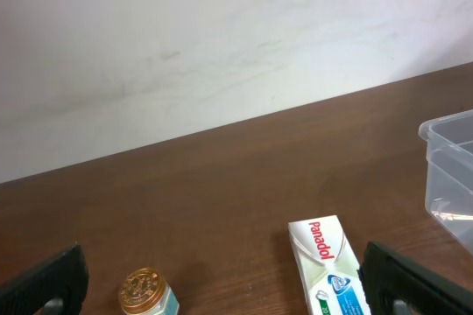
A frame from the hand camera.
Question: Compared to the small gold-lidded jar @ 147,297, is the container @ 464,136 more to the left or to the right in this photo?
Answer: Right

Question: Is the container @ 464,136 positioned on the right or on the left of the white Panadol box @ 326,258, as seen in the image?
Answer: Right

